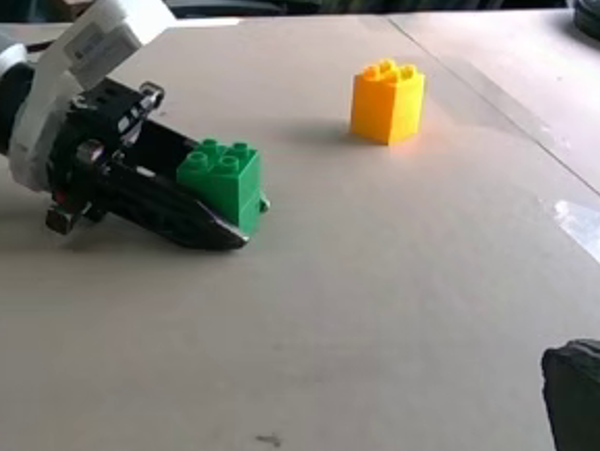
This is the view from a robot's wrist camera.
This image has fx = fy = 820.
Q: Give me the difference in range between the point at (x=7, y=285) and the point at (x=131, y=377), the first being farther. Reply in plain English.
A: Close to 5.2 cm.
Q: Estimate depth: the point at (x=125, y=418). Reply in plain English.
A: 27.2 cm, roughly.
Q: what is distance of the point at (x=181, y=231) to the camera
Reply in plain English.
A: Approximately 37.1 cm.
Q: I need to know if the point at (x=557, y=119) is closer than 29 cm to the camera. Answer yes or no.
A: no
